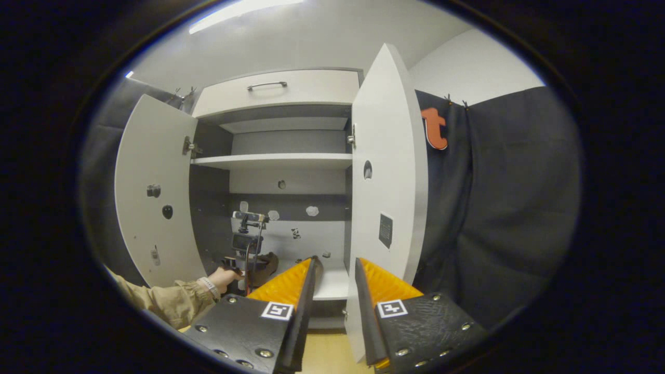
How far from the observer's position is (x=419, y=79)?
1160 millimetres

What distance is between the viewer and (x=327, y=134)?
0.635 meters

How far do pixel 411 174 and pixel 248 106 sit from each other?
1.392ft

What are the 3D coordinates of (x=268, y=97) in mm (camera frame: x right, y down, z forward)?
(-166, -271, 343)

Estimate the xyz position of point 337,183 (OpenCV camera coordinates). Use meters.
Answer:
(0.017, -0.033, 0.658)

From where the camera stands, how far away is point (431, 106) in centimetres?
70.6

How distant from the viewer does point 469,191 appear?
0.705 metres

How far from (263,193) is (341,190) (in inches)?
12.39

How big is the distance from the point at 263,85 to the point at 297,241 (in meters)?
0.646

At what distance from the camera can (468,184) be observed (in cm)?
70.2

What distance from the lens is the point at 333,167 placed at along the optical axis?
576 mm

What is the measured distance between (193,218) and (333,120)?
57.1cm

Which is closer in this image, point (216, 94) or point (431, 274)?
point (216, 94)

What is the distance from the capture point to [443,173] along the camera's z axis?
2.317 feet

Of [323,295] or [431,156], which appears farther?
[431,156]

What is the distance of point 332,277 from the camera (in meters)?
0.534

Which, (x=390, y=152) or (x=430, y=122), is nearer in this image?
(x=390, y=152)

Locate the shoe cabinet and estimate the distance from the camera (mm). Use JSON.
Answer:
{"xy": [280, 161], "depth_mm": 413}
